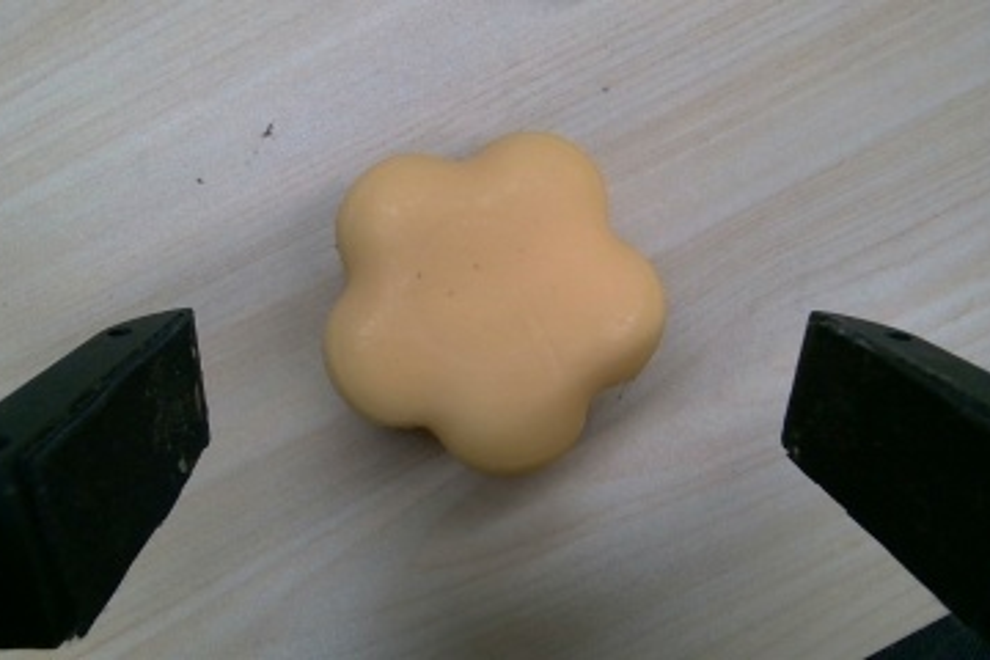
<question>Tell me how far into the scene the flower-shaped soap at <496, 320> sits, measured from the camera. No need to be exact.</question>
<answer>It's 11 centimeters away.</answer>
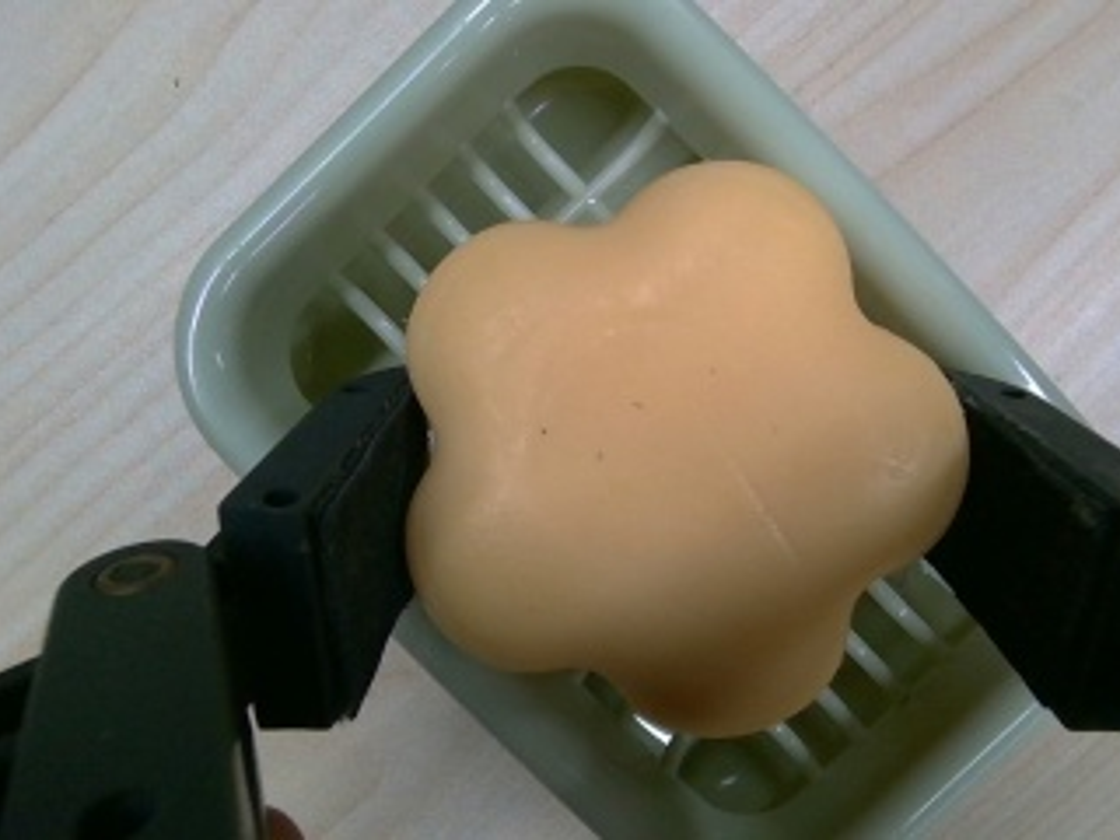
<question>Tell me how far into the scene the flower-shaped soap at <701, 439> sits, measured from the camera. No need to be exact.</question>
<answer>It's 8 centimeters away.</answer>
